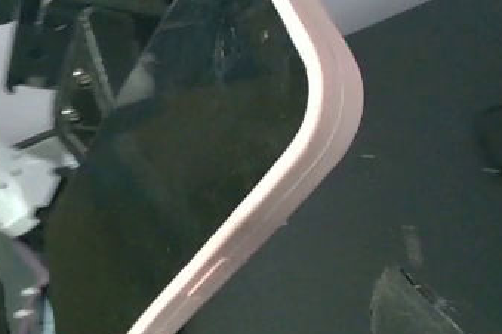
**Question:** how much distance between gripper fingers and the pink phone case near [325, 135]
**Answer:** 3.6 centimeters

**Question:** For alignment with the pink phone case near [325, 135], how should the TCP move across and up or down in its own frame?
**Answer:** right: 2.3 centimeters and up: 2.1 centimeters

